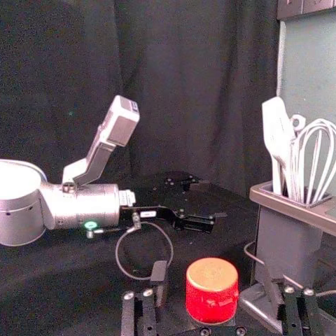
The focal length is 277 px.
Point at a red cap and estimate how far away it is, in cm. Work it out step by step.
Location: (212, 291)
Edges: (185, 291), (238, 291)
Apparent span = 238 - 185 = 53 px
Real span ~ 2.9 cm
Depth = focal length * real span / apparent span = 277 * 2.9 / 53 = 15.2 cm
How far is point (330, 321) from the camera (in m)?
0.319
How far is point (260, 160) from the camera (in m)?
0.925
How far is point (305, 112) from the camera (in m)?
0.836
